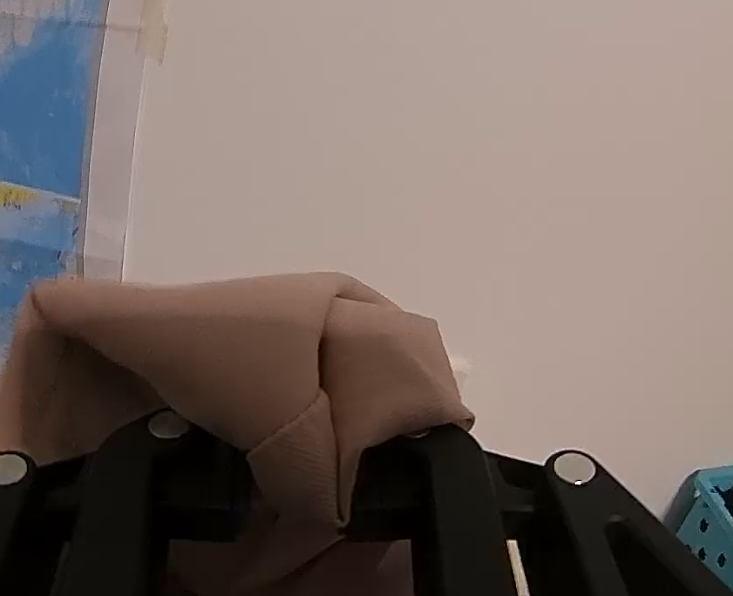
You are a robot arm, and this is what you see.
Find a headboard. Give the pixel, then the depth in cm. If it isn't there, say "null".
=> null
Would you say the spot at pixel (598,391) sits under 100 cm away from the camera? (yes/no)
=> yes
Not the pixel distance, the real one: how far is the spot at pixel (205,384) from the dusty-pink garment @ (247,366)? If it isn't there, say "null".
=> 0.7 cm
